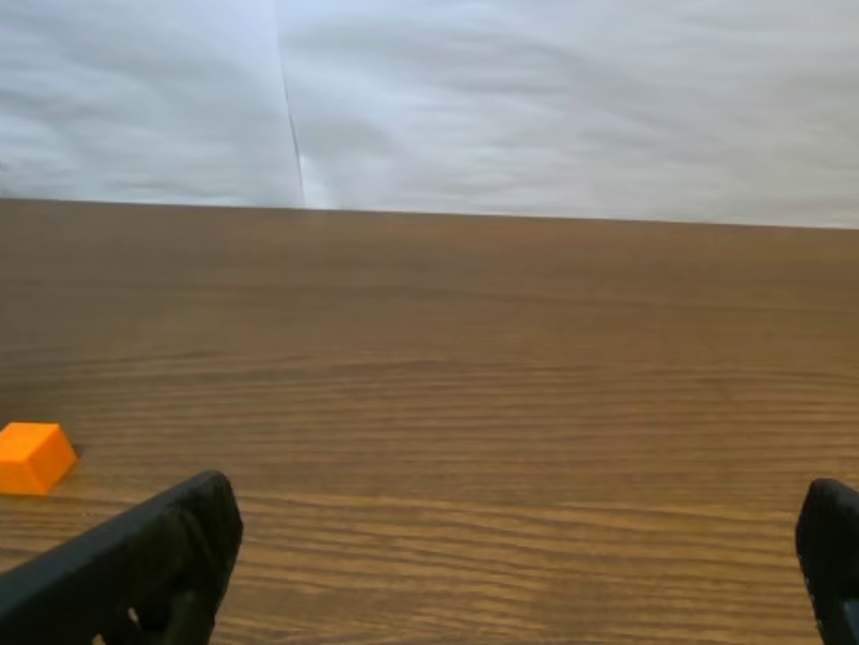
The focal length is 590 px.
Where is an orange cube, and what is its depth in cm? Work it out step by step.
Pixel: (25, 459)
Endpoints: (3, 431), (51, 486)
Span in the image = √((51 − 3)² + (486 − 431)²) = 73 px
Real span ≈ 3.9 cm
Depth = focal length × real span / span in the image = 590 × 3.9 / 73 = 31.5 cm
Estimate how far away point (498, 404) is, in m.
0.38
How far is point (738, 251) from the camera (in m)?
0.58
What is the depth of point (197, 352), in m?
0.42
